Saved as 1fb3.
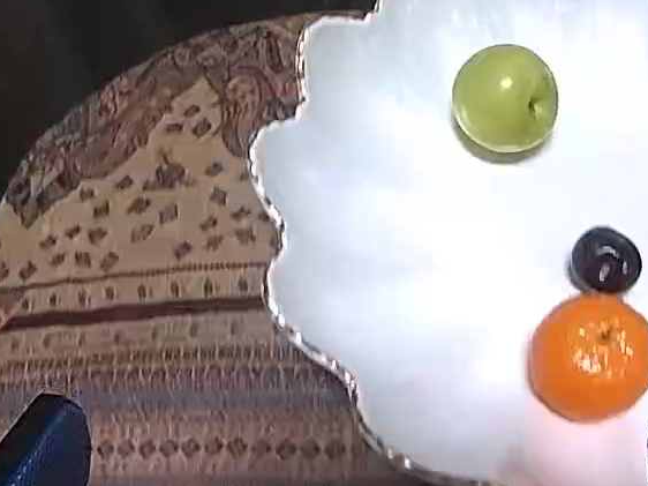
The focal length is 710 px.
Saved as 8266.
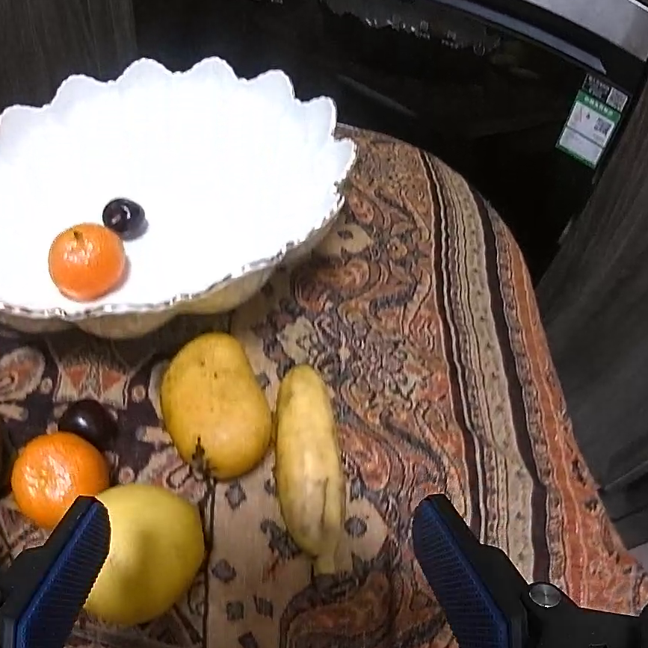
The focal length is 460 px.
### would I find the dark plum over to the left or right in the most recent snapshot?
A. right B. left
B

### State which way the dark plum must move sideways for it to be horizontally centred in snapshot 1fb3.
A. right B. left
B

